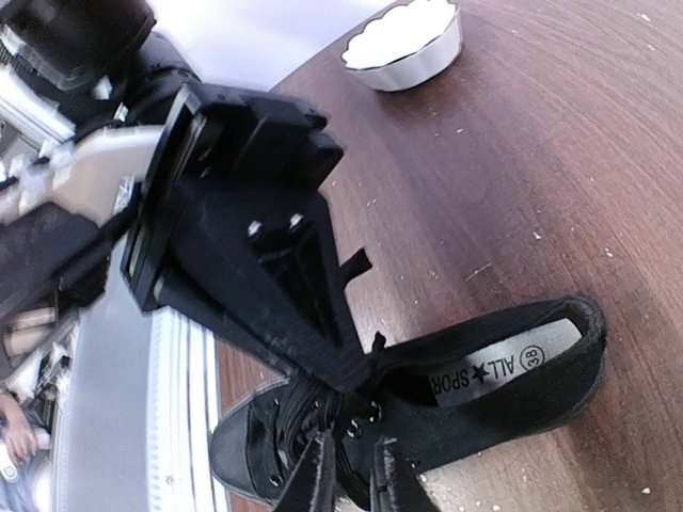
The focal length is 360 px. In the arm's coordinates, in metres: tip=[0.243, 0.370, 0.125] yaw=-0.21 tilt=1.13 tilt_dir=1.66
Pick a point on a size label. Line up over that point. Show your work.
Size label: at (498, 363)
Where the gripper would land: (429, 455)
Error right in the picture: about 0.031 m
Error up in the picture: about 0.043 m
Picture right, in the arm's axes = (cos(yaw), sin(yaw)) = (cos(-0.21), sin(-0.21)) = (0.978, -0.208)
Picture up, in the arm's axes = (-sin(yaw), cos(yaw)) = (0.208, 0.978)
Move = error right * picture right + error up * picture up = 0.031 * (0.978, -0.208) + 0.043 * (0.208, 0.978) = (0.039, 0.036) m
Goal = tip + move = (0.243, 0.370) + (0.039, 0.036) = (0.282, 0.406) m
Length of the move = sqrt(0.039^2 + 0.036^2) = 0.053 m
Lined up before the move (within 0.02 m)? 0.053 >= 0.02, so no
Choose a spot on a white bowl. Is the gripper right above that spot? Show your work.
White bowl: at (411, 69)
Where the gripper would land: (429, 455)
Error right in the picture: about 0.029 m, ignoring height (the point only appears left of the landing spot because of the viewpoint)
Error up in the picture: about 0.321 m
Picture right, in the arm's axes = (cos(yaw), sin(yaw)) = (cos(-0.21), sin(-0.21)) = (0.978, -0.208)
Picture up, in the arm's axes = (-sin(yaw), cos(yaw)) = (0.208, 0.978)
Move = error right * picture right + error up * picture up = 0.029 * (0.978, -0.208) + 0.321 * (0.208, 0.978) = (0.095, 0.308) m
Goal = tip + move = (0.243, 0.370) + (0.095, 0.308) = (0.338, 0.678) m
Length of the move = sqrt(0.095^2 + 0.308^2) = 0.322 m
Lined up (within 0.02 m)? 0.322 >= 0.02, so no
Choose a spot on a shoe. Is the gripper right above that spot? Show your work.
Shoe: at (523, 363)
Where the gripper would land: (429, 455)
Error right in the picture: about 0.043 m
Error up in the picture: about 0.040 m
Picture right, in the arm's axes = (cos(yaw), sin(yaw)) = (cos(-0.21), sin(-0.21)) = (0.978, -0.208)
Picture up, in the arm's axes = (-sin(yaw), cos(yaw)) = (0.208, 0.978)
Move = error right * picture right + error up * picture up = 0.043 * (0.978, -0.208) + 0.040 * (0.208, 0.978) = (0.050, 0.030) m
Goal = tip + move = (0.243, 0.370) + (0.050, 0.030) = (0.293, 0.400) m
Length of the move = sqrt(0.050^2 + 0.030^2) = 0.058 m
Lined up (within 0.02 m)? 0.058 >= 0.02, so no
